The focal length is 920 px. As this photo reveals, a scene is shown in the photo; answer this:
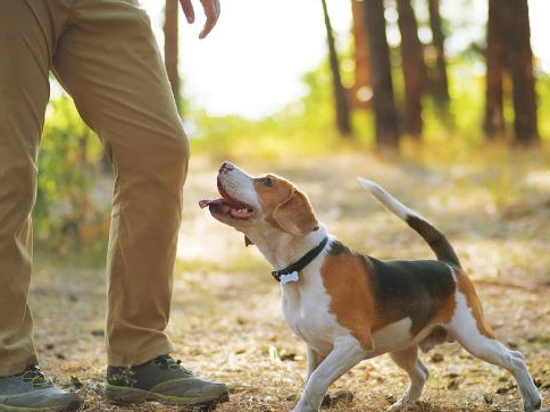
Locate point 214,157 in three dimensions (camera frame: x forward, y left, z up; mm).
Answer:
(19063, 1250, 1006)

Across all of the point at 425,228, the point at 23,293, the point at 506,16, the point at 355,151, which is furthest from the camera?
the point at 355,151

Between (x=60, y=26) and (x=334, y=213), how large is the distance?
7815mm

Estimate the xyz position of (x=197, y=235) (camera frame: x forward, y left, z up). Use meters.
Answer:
(10.45, 0.88, -0.33)

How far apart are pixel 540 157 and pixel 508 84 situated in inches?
238

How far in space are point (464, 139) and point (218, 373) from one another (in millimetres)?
13755

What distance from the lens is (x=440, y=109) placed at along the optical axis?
838 inches

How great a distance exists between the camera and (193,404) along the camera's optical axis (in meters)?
3.93

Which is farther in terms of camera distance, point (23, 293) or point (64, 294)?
point (64, 294)

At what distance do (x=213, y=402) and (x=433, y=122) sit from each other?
821 inches

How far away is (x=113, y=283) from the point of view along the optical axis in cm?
392

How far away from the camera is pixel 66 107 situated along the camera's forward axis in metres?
8.12

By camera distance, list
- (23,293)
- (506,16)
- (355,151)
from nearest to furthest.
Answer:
(23,293) → (506,16) → (355,151)

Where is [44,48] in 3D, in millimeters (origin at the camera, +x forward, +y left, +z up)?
(3705, 917, 630)

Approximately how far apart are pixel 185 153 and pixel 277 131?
24947 millimetres

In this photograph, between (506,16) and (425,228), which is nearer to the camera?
(425,228)

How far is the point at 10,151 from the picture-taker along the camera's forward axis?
3.63 metres

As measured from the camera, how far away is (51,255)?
8.55 m

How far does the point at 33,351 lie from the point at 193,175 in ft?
39.8

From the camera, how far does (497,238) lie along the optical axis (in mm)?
8716

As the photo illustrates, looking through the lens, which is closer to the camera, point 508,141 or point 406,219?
point 406,219

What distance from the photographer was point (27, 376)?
12.4 ft

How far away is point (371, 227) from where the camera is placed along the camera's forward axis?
10.0 meters
